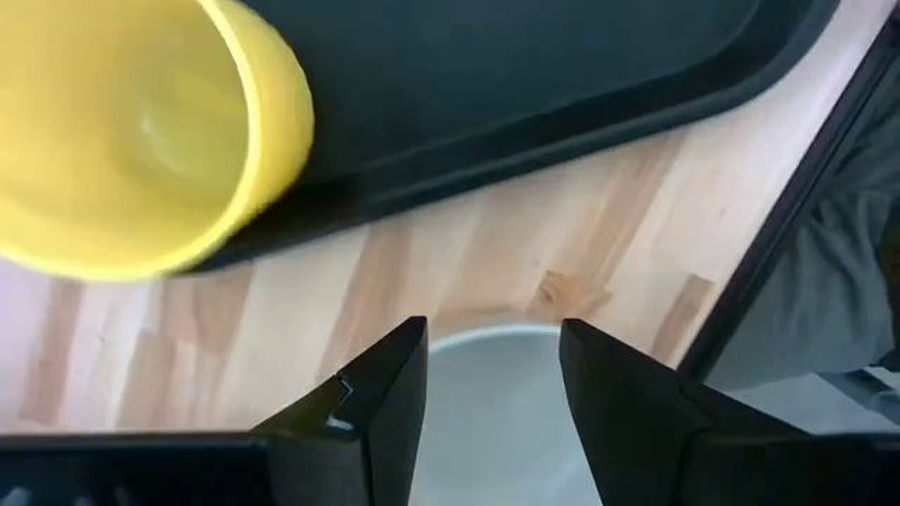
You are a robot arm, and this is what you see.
Is the cup at (141, 141) sitting left or right of the bowl at (491, 408) in the photo?

Left

For reaching the cup at (141, 141), does the bowl at (491, 408) go up or down in the picture?

Up

